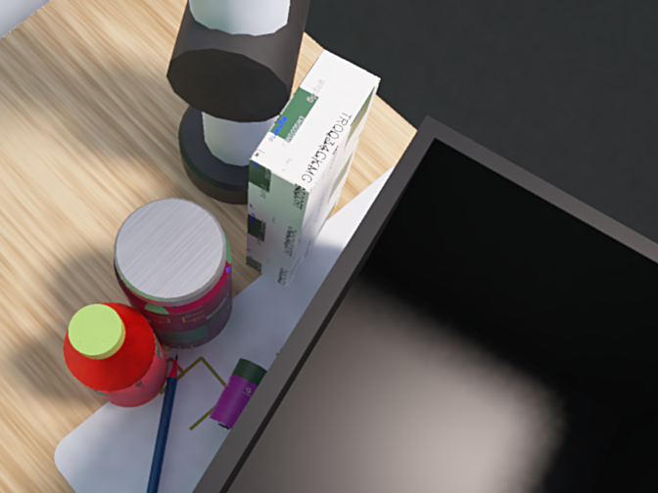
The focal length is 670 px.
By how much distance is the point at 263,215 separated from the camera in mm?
443

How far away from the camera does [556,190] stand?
1.190 ft

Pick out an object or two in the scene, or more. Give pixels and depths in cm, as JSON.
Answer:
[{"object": "jar", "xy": [175, 270], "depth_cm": 40.8}, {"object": "bottle", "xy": [116, 354], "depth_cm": 39.8}, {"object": "battery", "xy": [237, 393], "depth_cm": 49.4}, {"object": "box", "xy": [305, 164], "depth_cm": 38.4}]

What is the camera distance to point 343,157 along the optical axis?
445 millimetres

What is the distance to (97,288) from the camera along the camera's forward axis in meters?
0.534

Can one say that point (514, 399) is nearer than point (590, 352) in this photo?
No

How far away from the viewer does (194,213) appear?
1.384 ft

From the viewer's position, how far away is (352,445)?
51.4cm

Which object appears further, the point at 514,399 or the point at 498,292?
the point at 514,399

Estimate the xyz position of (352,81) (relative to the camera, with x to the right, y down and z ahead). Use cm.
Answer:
(1.4, -10.0, 40.7)

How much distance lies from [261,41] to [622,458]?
1.308 feet

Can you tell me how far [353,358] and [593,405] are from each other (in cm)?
19.8

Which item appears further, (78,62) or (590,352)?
(78,62)

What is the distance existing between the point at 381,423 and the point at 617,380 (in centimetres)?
17.6

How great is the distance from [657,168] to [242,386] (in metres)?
0.616

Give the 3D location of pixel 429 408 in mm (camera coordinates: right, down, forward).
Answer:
(79, 128, 532)

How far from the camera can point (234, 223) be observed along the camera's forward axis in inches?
22.36

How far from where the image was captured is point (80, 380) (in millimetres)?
412
